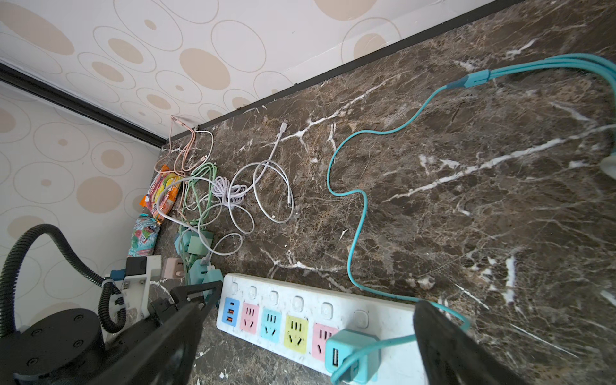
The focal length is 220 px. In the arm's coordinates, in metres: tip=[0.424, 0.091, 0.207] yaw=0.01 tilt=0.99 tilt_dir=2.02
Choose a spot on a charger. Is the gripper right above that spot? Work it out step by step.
Charger: pixel (347, 341)
Going straight down, the gripper lands at: (398, 294)
Gap right in the picture ~ -0.034 m
Gap up in the picture ~ -0.035 m
Picture right, in the arm's axes = (cos(yaw), sin(yaw)) = (cos(0.01), sin(0.01)) = (1.000, 0.010)
Picture up, in the arm's axes = (-sin(yaw), cos(yaw)) = (-0.010, 1.000)
Move = gap right * picture right + gap up * picture up = -0.034 * (1.000, 0.010) + (-0.035) * (-0.010, 1.000) = (-0.034, -0.035) m
Goal = tip + move = (0.424, 0.091) + (-0.034, -0.035) = (0.390, 0.056) m
Distance to move = sqrt((-0.034)**2 + (-0.035)**2) = 0.049 m
Lined up (within 0.02 m)? 0.049 >= 0.02, so no
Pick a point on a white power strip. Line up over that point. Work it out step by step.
White power strip: pixel (277, 305)
Going straight down, the gripper lands at: (398, 294)
Gap right in the picture ~ -0.152 m
Gap up in the picture ~ -0.014 m
Picture right, in the arm's axes = (cos(yaw), sin(yaw)) = (cos(0.01), sin(0.01)) = (1.000, 0.010)
Picture up, in the arm's axes = (-sin(yaw), cos(yaw)) = (-0.010, 1.000)
Move = gap right * picture right + gap up * picture up = -0.152 * (1.000, 0.010) + (-0.014) * (-0.010, 1.000) = (-0.152, -0.016) m
Goal = tip + move = (0.424, 0.091) + (-0.152, -0.016) = (0.272, 0.075) m
Distance to move = sqrt((-0.152)**2 + (-0.016)**2) = 0.153 m
Lined up before moving (within 0.02 m)? 0.153 >= 0.02, so no
